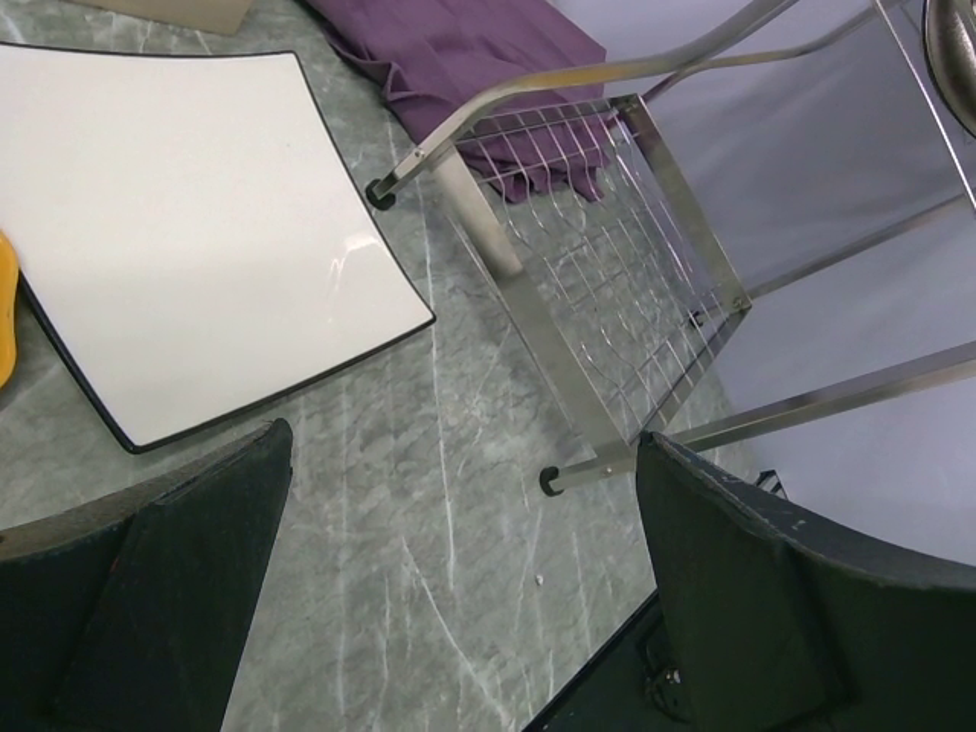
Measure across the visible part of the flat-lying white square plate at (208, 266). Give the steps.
True span ≈ 21.1 cm
Opposite edges: (104, 54), (275, 395)
Span in pixels = √((275 - 104)² + (395 - 54)²) = 381 px
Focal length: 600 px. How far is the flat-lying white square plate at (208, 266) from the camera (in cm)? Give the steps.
Distance = focal length × true span / span in pixels = 600 × 21.1 / 381 = 33.2 cm
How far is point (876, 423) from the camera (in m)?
0.679
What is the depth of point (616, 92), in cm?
77.8
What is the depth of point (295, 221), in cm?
37.9
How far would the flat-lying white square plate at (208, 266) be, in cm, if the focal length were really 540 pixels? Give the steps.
Distance = focal length × true span / span in pixels = 540 × 21.1 / 381 = 29.9 cm
